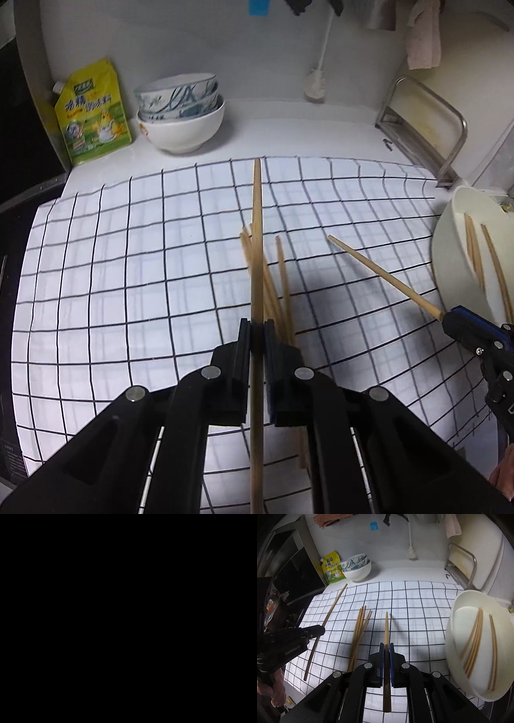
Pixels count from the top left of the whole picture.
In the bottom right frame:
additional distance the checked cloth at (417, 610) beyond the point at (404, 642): 44 mm.
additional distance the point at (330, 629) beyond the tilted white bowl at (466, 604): 70 mm.
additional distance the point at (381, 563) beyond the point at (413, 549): 86 mm.
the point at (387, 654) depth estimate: 113 mm.
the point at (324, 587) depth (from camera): 466 mm.
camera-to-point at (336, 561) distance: 399 mm.
